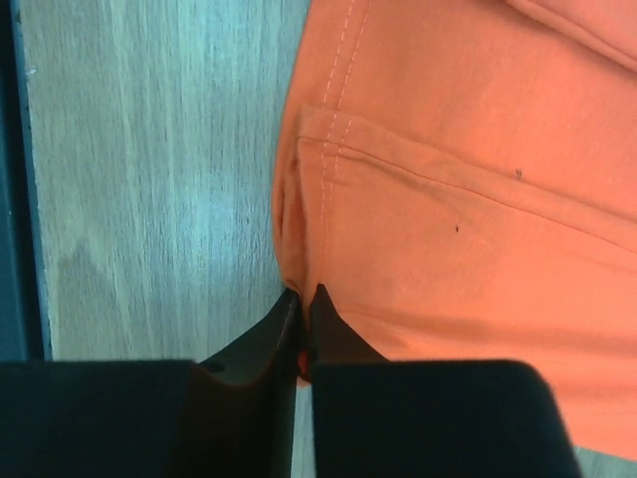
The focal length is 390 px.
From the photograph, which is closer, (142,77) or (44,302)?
(142,77)

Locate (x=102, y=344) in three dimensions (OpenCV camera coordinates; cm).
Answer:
(-9.1, 4.3, 16.0)

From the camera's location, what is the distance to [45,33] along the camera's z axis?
128mm

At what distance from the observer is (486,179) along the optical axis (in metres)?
0.141

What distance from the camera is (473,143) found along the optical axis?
138 mm

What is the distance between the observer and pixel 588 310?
0.157 m

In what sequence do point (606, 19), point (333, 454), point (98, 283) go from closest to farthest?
1. point (333, 454)
2. point (606, 19)
3. point (98, 283)

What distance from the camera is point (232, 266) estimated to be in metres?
0.152

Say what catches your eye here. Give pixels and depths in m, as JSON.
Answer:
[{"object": "orange t-shirt", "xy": [438, 200], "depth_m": 0.143}]

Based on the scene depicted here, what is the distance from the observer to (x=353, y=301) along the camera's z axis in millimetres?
151

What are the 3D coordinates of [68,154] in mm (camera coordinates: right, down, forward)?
(-91, -31, 139)

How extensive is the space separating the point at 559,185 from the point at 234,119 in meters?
0.121

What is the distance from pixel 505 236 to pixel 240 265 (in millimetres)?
102

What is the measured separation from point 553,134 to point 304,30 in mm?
95

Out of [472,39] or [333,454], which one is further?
[472,39]

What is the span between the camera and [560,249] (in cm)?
15.0

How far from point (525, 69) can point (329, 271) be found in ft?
0.321

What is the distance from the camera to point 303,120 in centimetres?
13.3
